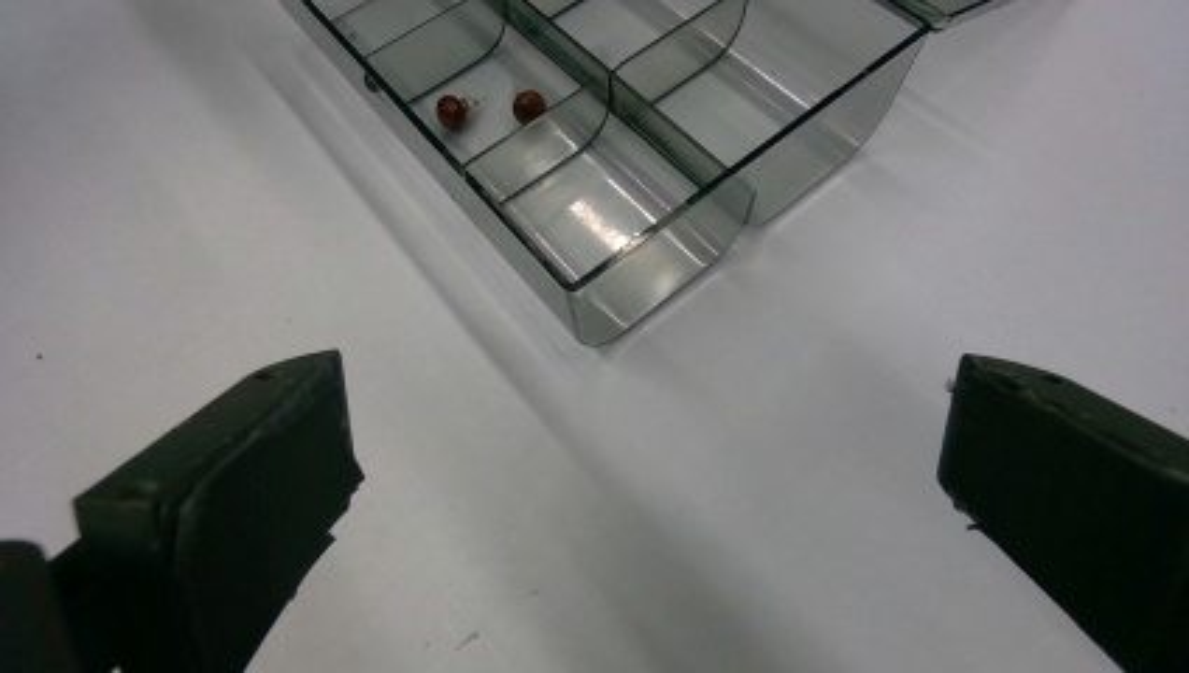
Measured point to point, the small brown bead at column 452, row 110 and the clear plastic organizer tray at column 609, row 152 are 5.5 cm apart.
